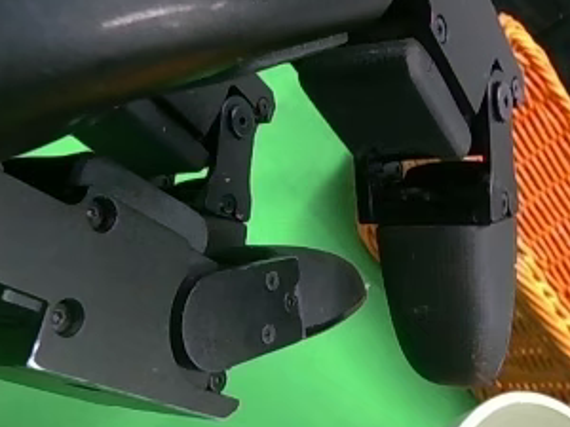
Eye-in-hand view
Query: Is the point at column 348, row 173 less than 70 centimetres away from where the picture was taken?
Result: yes
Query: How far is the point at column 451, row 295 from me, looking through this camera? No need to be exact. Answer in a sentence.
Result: Relative to the camera, the point at column 451, row 295 sits at a depth of 13 centimetres.
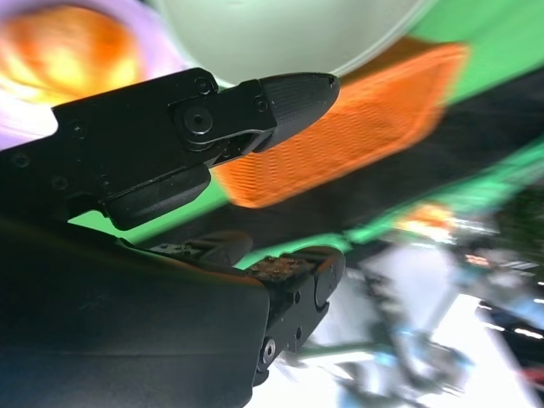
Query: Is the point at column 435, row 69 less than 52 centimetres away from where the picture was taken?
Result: yes
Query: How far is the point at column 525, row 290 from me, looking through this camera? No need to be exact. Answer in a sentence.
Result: Relative to the camera, the point at column 525, row 290 sits at a depth of 89 centimetres.
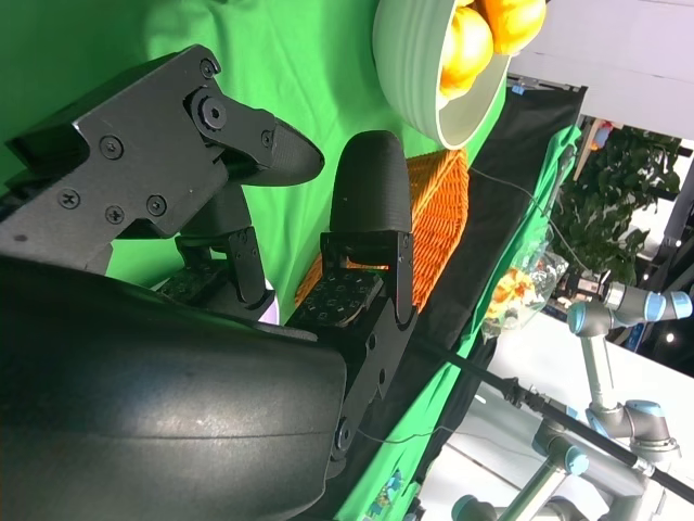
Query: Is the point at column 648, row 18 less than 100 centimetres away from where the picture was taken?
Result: no
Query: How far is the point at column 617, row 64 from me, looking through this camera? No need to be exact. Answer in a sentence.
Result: Relative to the camera, the point at column 617, row 64 sits at a depth of 208 centimetres.
